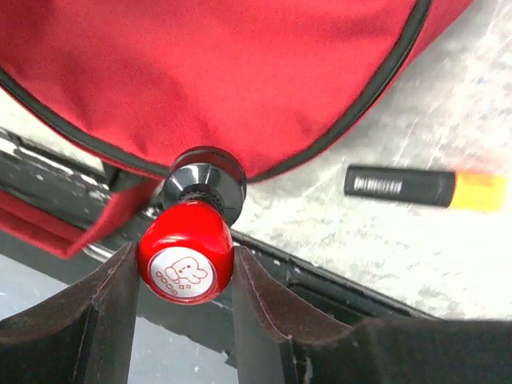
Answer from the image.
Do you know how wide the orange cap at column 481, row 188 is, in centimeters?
3.4 centimeters

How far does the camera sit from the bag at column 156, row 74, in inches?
10.0 inches

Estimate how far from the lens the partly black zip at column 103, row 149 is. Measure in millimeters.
241 millimeters

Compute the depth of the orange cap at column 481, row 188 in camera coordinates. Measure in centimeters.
26.7 centimeters

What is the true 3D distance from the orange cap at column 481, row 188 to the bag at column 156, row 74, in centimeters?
24.0 centimeters

